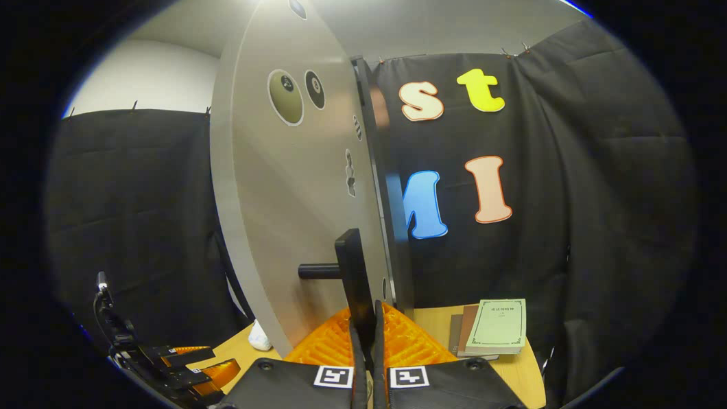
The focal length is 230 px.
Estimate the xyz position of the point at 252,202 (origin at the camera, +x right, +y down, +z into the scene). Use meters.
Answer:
(-0.047, -0.002, 0.085)

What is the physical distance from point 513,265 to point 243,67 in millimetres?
1061

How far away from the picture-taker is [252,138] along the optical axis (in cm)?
8.7

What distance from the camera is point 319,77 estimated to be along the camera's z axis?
182 mm

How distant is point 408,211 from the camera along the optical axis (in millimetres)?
851

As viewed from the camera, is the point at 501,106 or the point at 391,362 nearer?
the point at 391,362

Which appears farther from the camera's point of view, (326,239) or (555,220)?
(555,220)

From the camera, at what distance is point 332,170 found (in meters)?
0.184

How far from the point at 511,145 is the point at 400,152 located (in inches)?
20.08

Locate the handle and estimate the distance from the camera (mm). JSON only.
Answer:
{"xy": [349, 274], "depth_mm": 99}

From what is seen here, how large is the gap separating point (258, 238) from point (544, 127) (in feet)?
3.622

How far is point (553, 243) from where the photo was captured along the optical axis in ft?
2.118

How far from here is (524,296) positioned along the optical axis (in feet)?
2.365

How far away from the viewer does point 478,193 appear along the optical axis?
2.692ft

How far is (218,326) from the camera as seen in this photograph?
0.885 metres

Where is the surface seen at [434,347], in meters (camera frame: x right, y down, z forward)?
(0.031, 0.071, 0.074)

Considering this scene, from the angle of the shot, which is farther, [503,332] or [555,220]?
[555,220]

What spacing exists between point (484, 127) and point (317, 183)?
0.941 metres

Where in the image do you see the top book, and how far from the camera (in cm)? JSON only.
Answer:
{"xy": [496, 325], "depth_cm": 46.2}
